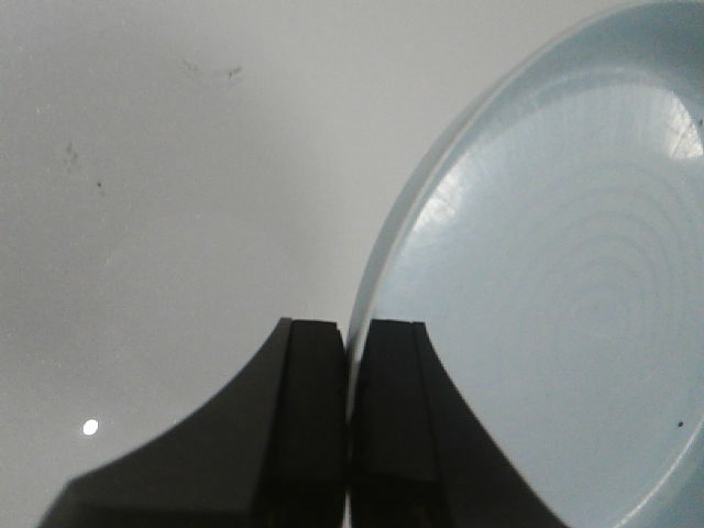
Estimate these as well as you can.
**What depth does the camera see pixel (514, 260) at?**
Roughly 147 millimetres.

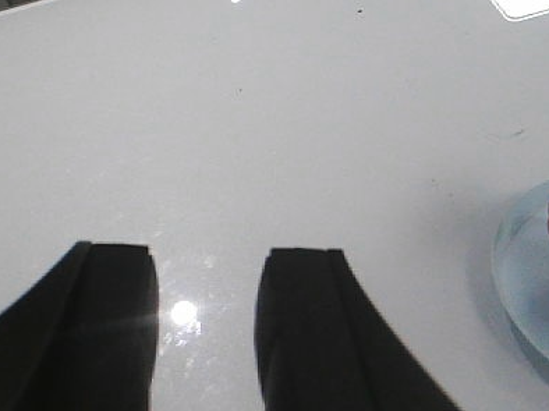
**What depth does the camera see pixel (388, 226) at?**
Roughly 584 millimetres.

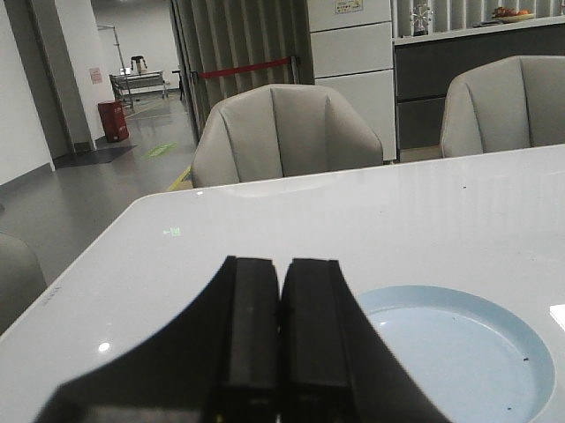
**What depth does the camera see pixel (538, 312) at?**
Roughly 410 millimetres.

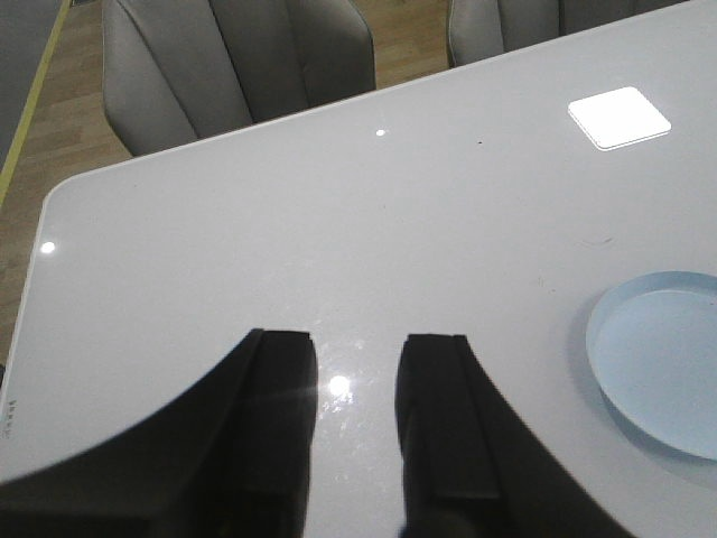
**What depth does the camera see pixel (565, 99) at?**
Roughly 780 millimetres.

